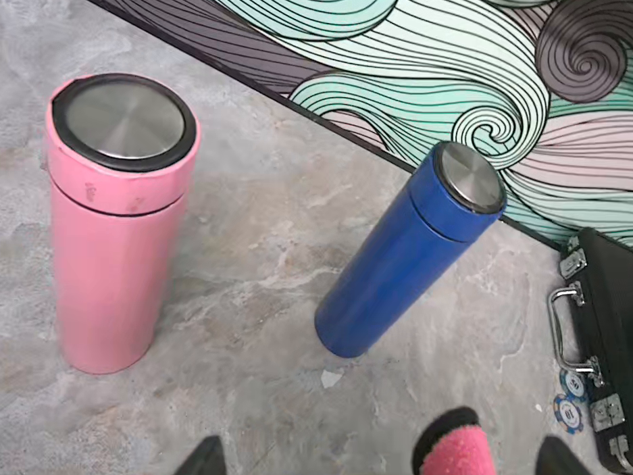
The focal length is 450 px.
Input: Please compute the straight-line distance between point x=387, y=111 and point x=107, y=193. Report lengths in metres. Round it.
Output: about 0.48 m
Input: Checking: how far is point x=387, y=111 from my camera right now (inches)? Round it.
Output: about 25 in
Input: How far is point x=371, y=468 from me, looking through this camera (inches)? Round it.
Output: about 16 in
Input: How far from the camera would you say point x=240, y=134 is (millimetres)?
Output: about 561 mm
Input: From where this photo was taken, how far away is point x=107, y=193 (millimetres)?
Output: about 216 mm
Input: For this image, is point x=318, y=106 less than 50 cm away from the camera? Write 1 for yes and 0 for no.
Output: 0
